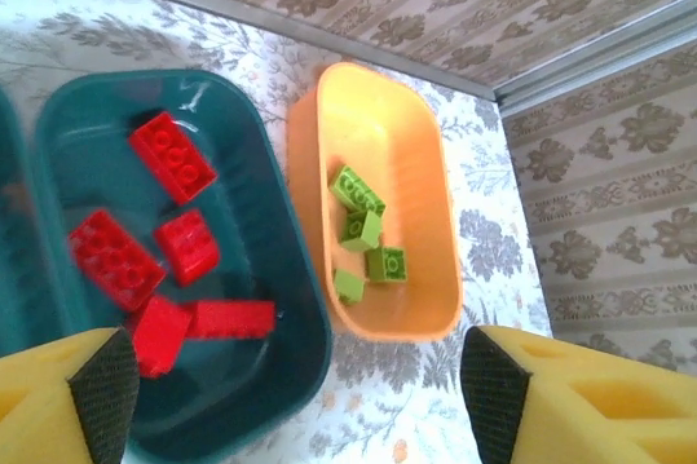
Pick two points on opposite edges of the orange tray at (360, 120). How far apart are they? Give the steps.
Actual size ≈ 24.3 cm
Edges: (351, 63), (391, 341)
Size in pixels = √((391 - 351)² + (341 - 63)²) = 281 px
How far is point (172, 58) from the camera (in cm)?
43.1
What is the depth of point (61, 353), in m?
0.080
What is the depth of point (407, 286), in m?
0.500
